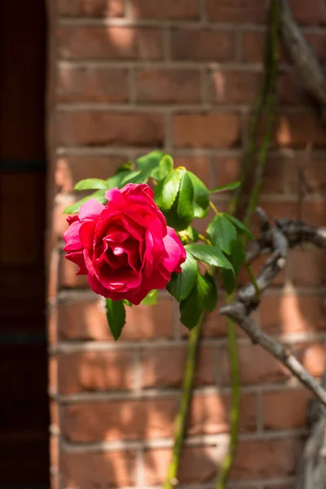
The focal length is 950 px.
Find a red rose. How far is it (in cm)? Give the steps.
Location: (124, 244)
Opposite edges: (81, 206), (166, 283)
Size in the image = sqrt((166 - 81)^2 + (283 - 206)^2) = 115 px
Real size: about 10.5 cm
Depth = focal length * real size / size in the image = 950 * 10.5 / 115 = 86.7 cm
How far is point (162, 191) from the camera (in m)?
0.983
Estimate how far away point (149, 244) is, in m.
0.860
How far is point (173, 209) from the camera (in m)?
0.977
